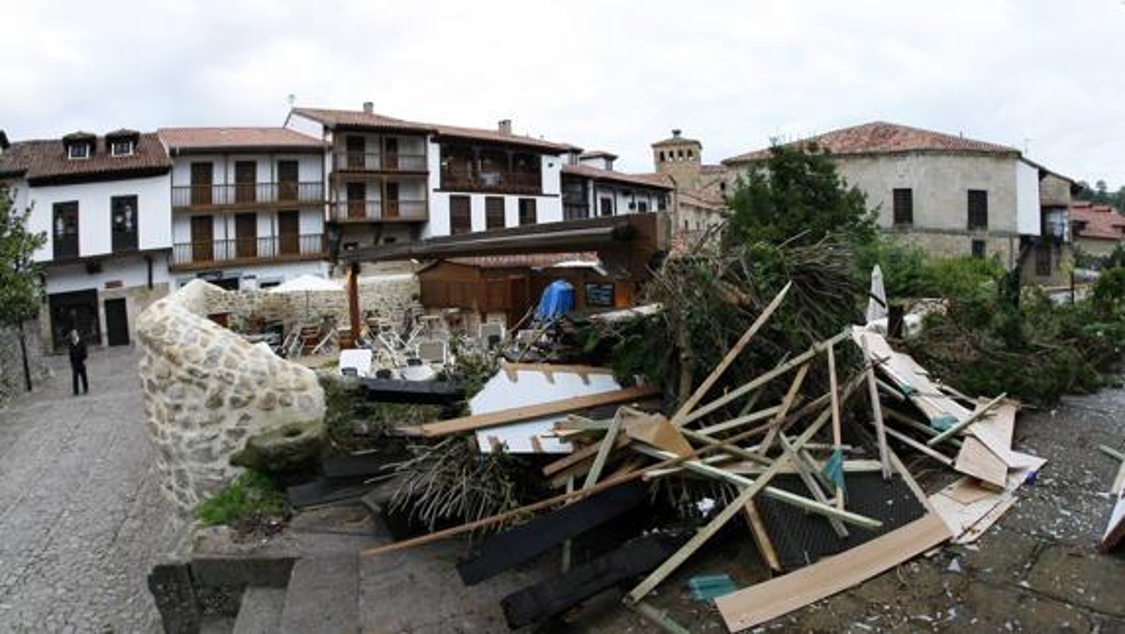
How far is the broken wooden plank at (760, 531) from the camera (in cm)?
368.5
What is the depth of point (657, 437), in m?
4.09
